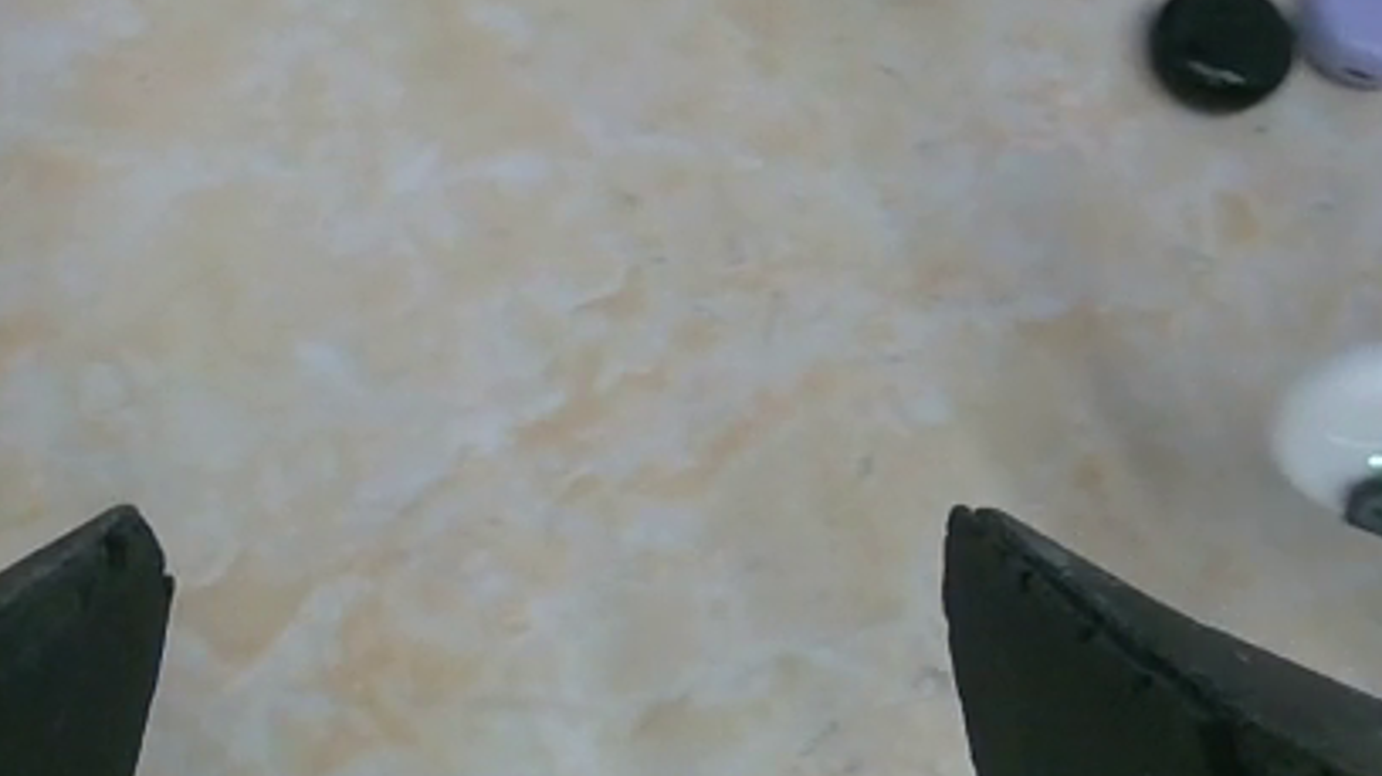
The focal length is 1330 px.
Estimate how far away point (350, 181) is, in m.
0.424
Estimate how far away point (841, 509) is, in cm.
39.9
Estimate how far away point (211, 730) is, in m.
0.363
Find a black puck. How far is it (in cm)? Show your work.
Position in the image: (1221, 35)
Opposite edges: (1149, 45), (1295, 45)
Apparent size = 1295 − 1149 = 146 px
Actual size ≈ 4.9 cm
Distance = focal length × actual size / apparent size = 1330 × 4.9 / 146 = 44.6 cm
